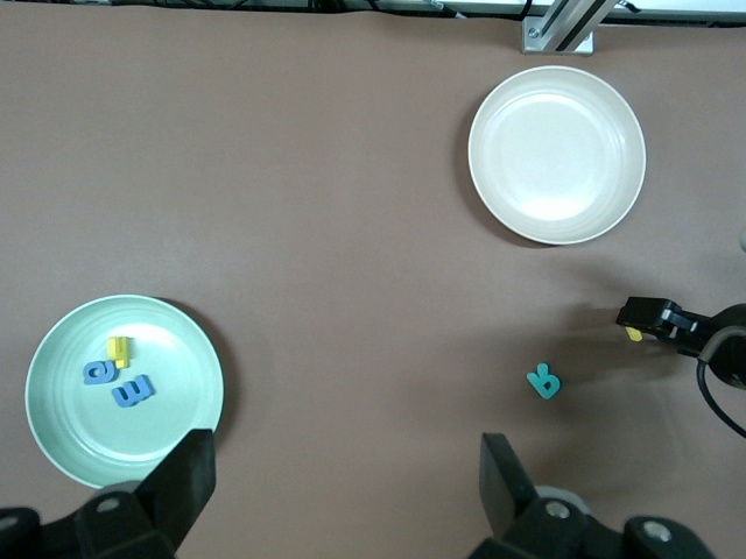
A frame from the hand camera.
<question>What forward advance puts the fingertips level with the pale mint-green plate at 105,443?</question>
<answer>Around 11.7 inches forward.</answer>
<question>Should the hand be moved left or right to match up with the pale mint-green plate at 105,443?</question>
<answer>Left, no doubt.</answer>
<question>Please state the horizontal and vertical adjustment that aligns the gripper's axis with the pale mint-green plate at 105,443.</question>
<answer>The gripper should go 10.9 inches left and 5.2 inches down.</answer>
